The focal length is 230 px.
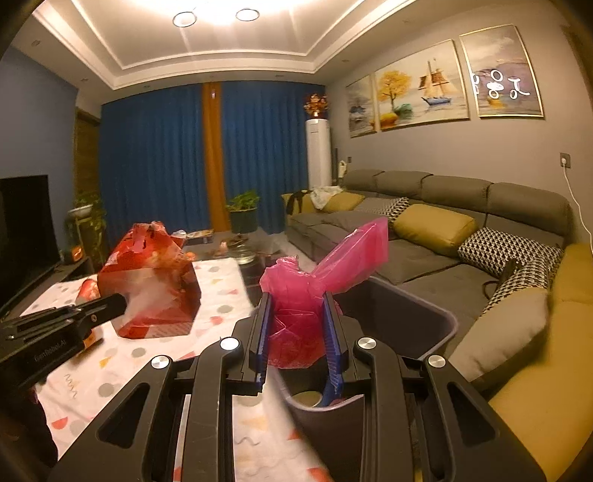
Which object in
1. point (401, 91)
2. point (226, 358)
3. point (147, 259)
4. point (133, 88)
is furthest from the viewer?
point (133, 88)

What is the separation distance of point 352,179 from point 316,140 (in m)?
0.895

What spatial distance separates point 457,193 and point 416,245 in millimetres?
520

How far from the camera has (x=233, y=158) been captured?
309.4 cm

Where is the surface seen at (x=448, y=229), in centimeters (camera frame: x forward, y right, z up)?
(125.4, 97.2, 7.5)

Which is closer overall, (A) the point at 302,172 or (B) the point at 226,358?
(B) the point at 226,358

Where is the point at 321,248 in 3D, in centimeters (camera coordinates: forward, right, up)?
(197.4, 21.4, -6.4)

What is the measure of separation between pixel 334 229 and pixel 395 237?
525 mm

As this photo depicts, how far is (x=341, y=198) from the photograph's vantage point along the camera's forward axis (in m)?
2.528

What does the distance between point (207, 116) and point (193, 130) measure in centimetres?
29.6

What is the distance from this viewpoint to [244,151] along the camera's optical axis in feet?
10.260

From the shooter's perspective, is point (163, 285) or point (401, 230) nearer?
point (163, 285)

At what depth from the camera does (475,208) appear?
4.148 ft

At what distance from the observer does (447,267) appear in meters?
1.135

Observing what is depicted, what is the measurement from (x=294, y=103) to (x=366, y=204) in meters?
2.180

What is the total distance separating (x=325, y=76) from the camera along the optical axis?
2852 millimetres

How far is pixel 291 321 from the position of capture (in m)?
0.111

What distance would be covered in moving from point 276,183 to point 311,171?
559 millimetres

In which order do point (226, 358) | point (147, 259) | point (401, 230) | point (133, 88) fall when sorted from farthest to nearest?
point (133, 88), point (401, 230), point (147, 259), point (226, 358)

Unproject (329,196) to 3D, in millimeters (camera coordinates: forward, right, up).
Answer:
(2681, 384, 521)

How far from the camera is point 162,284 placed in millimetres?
161

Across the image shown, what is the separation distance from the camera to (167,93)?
8.230 feet

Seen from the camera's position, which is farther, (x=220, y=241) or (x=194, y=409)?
(x=220, y=241)
